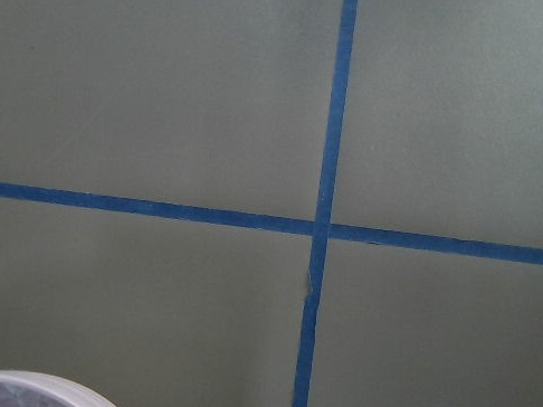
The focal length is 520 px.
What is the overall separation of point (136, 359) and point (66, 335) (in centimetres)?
5.2

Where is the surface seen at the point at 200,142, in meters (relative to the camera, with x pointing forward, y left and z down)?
(0.355, 0.049, -0.042)

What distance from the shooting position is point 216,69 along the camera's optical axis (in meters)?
0.358

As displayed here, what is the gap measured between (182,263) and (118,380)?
90mm

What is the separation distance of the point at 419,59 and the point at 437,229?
11.5 centimetres

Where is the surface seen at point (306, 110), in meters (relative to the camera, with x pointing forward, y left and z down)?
(0.353, -0.024, -0.063)

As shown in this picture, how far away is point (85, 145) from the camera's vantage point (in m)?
0.359

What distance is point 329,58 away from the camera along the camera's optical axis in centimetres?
35.5

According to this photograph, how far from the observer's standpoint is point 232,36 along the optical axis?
36.0cm

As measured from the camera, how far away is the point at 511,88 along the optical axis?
348 millimetres

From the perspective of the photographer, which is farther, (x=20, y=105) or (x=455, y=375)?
(x=20, y=105)

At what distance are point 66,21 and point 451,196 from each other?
0.294 m

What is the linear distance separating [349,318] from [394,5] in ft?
0.700

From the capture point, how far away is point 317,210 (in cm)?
34.8

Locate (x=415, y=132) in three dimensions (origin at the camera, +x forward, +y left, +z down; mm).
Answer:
(349, -96, -47)

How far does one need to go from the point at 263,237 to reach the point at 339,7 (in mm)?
166

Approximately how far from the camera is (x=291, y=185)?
350 millimetres

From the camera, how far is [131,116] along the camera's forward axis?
359 millimetres

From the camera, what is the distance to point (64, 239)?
0.354m
